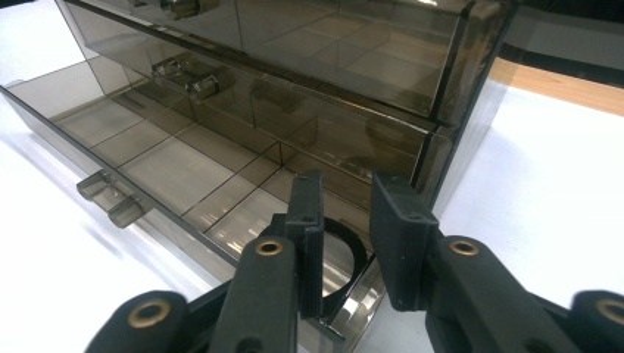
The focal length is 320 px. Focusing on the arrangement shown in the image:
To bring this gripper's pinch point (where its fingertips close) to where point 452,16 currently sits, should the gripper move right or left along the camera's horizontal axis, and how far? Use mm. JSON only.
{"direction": "right", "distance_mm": 22}

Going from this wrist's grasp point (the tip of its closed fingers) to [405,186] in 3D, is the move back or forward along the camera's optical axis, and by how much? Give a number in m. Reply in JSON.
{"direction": "back", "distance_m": 0.026}

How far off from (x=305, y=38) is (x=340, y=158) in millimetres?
43

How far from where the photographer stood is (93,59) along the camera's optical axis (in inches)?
7.90

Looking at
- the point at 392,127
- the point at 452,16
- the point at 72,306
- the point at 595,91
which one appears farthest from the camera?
the point at 595,91

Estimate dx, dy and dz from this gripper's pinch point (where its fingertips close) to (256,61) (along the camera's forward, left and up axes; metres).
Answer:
(0.002, 0.028, 0.048)

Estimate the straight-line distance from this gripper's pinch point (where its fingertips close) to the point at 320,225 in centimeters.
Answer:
4.6

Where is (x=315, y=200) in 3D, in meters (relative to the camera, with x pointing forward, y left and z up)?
(0.077, -0.001, -0.006)

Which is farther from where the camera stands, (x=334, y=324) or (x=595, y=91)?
(x=595, y=91)

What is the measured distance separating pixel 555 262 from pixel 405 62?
117mm

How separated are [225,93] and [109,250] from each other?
8.4 centimetres

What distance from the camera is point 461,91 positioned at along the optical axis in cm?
7.7

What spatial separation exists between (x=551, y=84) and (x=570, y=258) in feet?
0.714

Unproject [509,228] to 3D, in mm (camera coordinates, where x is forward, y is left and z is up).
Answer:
(148, -92, -24)

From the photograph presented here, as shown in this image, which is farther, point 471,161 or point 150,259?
point 471,161

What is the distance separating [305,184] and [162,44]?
0.109 m

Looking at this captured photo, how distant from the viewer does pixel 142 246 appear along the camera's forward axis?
0.138 m

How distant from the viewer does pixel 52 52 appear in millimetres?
280

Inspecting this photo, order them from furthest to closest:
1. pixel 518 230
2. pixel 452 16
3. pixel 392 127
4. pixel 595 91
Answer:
pixel 595 91, pixel 518 230, pixel 392 127, pixel 452 16

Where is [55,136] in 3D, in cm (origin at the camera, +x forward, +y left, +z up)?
(15.5, 12.6, 2.0)

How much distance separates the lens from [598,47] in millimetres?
1203

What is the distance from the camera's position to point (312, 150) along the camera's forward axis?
5.03 inches

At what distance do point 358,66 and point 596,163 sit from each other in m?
0.179

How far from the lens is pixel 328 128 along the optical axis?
0.113 m

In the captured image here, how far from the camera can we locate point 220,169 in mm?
171

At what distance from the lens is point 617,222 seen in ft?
0.498

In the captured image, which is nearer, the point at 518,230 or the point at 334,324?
the point at 334,324
